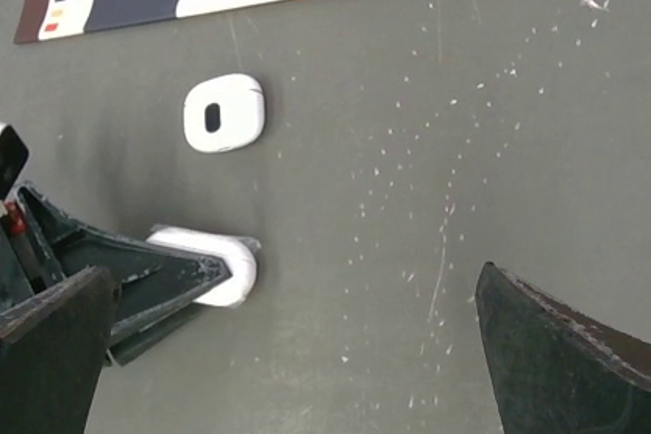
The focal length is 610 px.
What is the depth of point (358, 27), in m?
0.360
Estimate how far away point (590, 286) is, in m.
0.279
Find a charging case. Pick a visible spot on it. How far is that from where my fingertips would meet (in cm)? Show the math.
Where the fingertips would meet: pixel (295, 280), depth ≈ 14.9 cm
Charging case: pixel (225, 106), depth ≈ 36.4 cm
Ahead = object depth − fingertip depth = 36.4 − 14.9 = 21.5 cm
Right of the fingertips ≈ -4.7 cm
Down from the fingertips ≈ -7.4 cm
Straight-line distance = √(ahead² + right² + down²) = √(21.5² + (-4.7)² + (-7.4)²) = 23.2 cm
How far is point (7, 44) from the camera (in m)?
0.514
